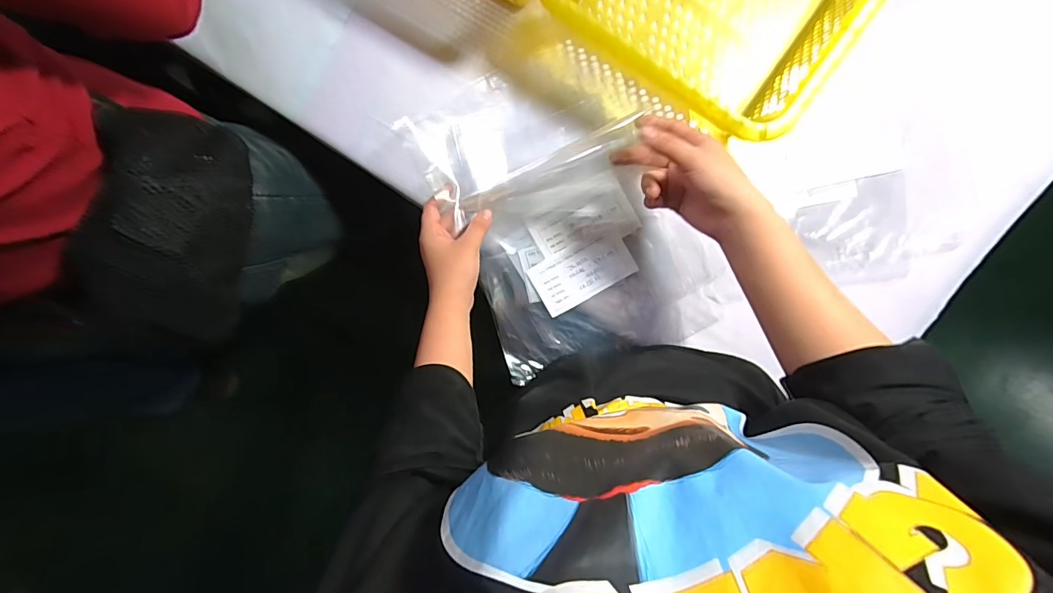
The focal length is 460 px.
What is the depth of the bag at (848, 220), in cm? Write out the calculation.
Edge pixels: (789, 221), (907, 221)
True span ~ 12.0 cm
Span in pixels = 907 - 789 = 118 px
Distance from the camera = focal length * true span / span in pixels = 460 * 12.0 / 118 = 46.8 cm
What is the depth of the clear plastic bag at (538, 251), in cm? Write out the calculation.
Edge pixels: (481, 75), (628, 344)
True span ~ 31.2 cm
Span in pixels = sqrt((628 - 481)**2 + (344 - 75)**2) = 307 px
Distance from the camera = focal length * true span / span in pixels = 460 * 31.2 / 307 = 46.7 cm
